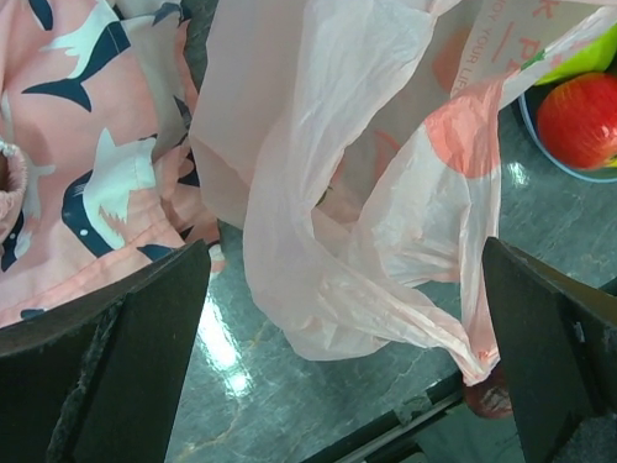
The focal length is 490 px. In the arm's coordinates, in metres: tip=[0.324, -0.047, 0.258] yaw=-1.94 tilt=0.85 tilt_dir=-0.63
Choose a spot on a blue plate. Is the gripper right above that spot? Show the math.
Blue plate: at (528, 115)
Going straight down, the gripper lands at: (263, 194)
Error right in the image: about 0.233 m
Error up in the image: about 0.065 m
Image right, in the arm's axes = (cos(yaw), sin(yaw)) = (cos(-1.94), sin(-1.94)) = (-0.361, -0.933)
Image up, in the arm's axes = (-sin(yaw), cos(yaw)) = (0.933, -0.361)
Move = error right * image right + error up * image up = 0.233 * (-0.361, -0.933) + 0.065 * (0.933, -0.361) = (-0.023, -0.241) m
Goal = tip + move = (0.324, -0.047) + (-0.023, -0.241) = (0.301, -0.288) m
Distance to move = sqrt((-0.023)^2 + (-0.241)^2) = 0.242 m
Lined up (within 0.02 m)? 0.242 >= 0.02, so no
